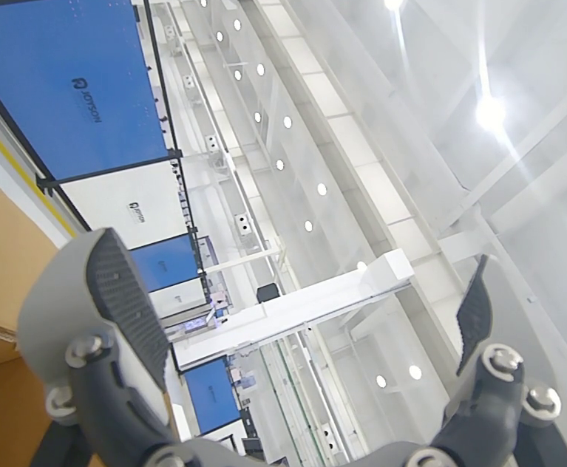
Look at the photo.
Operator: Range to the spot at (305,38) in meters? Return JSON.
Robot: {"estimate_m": 6.84}
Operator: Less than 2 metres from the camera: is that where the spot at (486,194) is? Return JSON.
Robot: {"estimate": false}
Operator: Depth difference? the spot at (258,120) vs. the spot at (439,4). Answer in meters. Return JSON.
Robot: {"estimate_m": 4.17}
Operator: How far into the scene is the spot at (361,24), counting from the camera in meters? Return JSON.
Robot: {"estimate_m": 5.73}
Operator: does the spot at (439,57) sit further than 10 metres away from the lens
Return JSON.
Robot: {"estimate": false}
